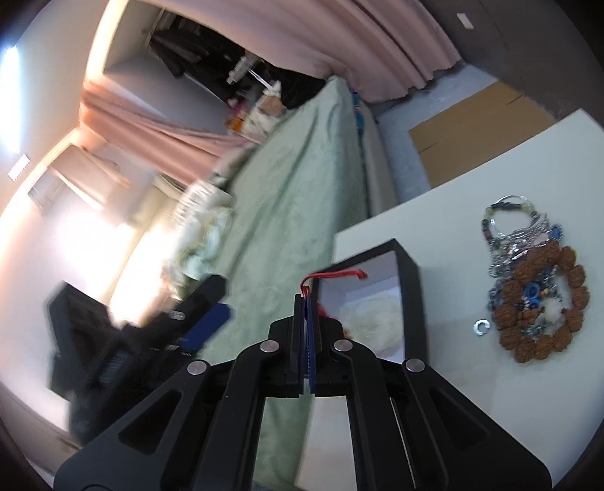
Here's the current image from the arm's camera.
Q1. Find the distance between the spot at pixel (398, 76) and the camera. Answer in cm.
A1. 112.6 cm

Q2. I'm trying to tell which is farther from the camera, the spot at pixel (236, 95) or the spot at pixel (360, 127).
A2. The spot at pixel (236, 95)

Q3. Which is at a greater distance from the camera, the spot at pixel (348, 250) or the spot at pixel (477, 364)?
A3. The spot at pixel (348, 250)

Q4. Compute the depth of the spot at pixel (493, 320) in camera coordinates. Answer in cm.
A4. 13.7 cm

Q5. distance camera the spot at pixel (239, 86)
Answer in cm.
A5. 201.6 cm

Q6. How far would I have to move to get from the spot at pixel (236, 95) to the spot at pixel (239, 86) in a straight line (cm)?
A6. 16.3 cm

